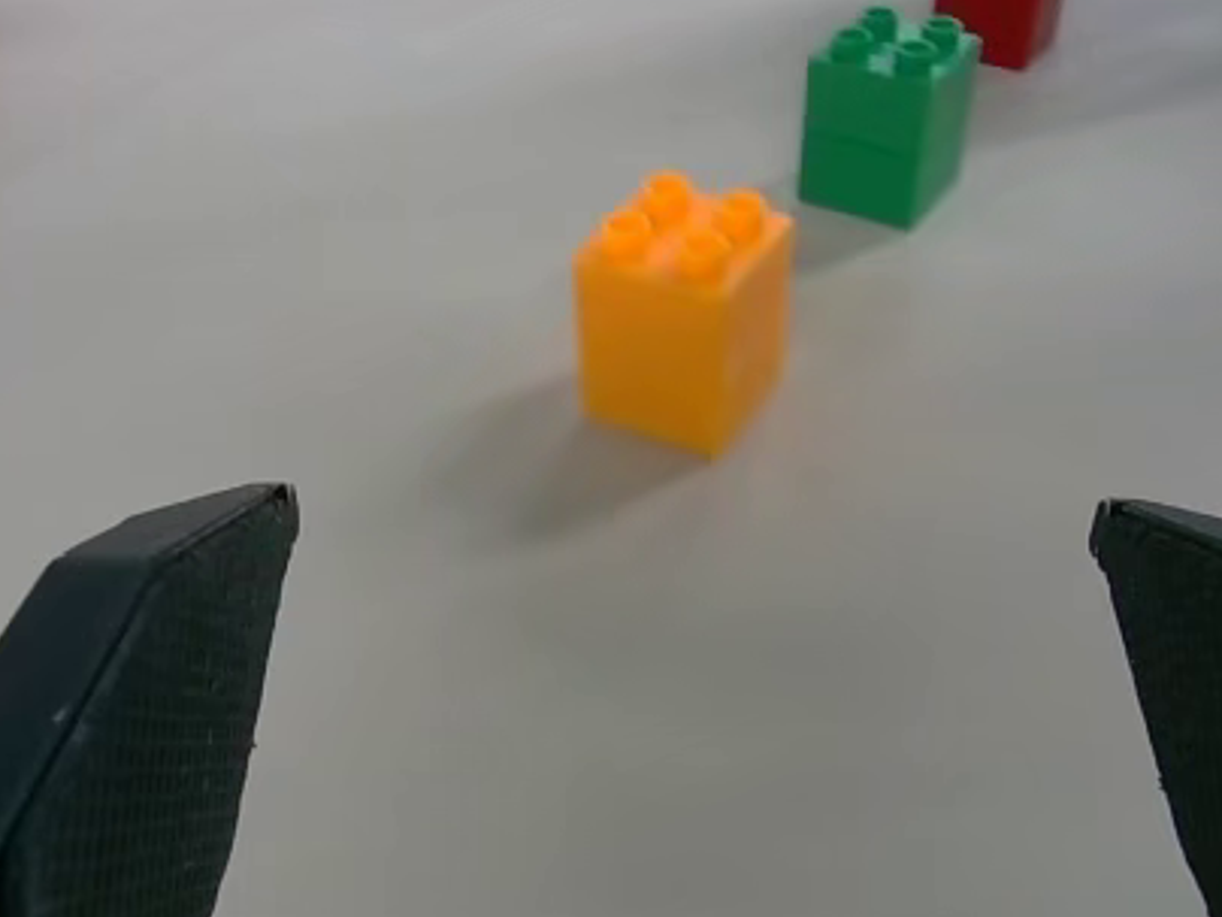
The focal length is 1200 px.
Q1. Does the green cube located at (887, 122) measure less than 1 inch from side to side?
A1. no

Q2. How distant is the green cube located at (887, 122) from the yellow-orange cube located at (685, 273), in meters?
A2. 0.096

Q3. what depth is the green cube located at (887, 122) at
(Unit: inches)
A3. 11.0

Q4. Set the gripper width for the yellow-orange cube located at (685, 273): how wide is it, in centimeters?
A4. 4.2

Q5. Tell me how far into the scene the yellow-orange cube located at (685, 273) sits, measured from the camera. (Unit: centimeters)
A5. 21.2

